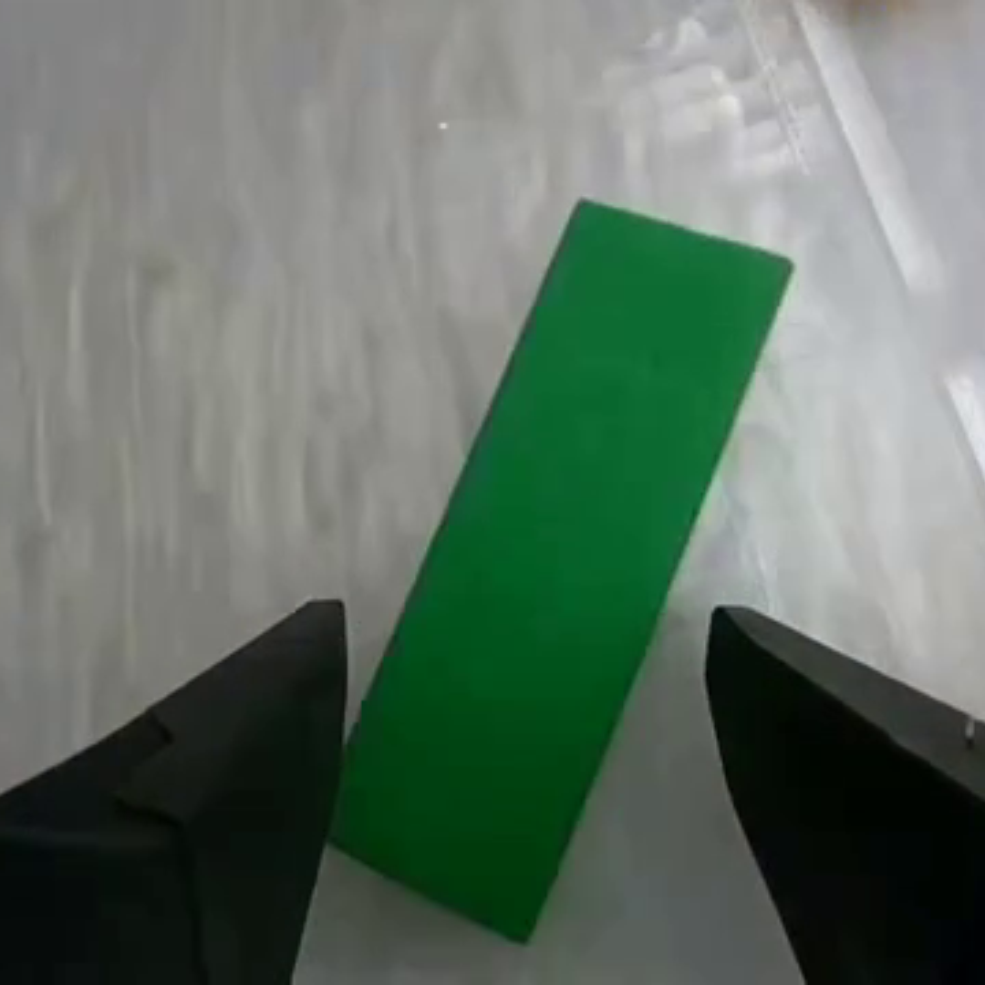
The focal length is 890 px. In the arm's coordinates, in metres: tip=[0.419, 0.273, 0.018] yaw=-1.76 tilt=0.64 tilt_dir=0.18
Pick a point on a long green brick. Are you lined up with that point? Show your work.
Long green brick: pixel (565, 559)
Where the gripper would land if lowered vertically: (534, 644)
Error right in the image ≈ 0.004 m
Error up in the image ≈ 0.011 m
Image right, in the arm's axes = (cos(yaw), sin(yaw)) = (cos(-1.76), sin(-1.76)) = (-0.188, -0.982)
Image up, in the arm's axes = (-sin(yaw), cos(yaw)) = (0.982, -0.188)
Move = error right · image right + error up · image up = 0.004 · (-0.188, -0.982) + 0.011 · (0.982, -0.188) = (0.010, -0.006) m
Target = tip + move = (0.419, 0.273) + (0.010, -0.006) = (0.429, 0.267) m
Distance to move = √(0.010² + (-0.006)²) = 0.012 m
Lined up (within 0.02 m)? 0.012 < 0.02, so yes
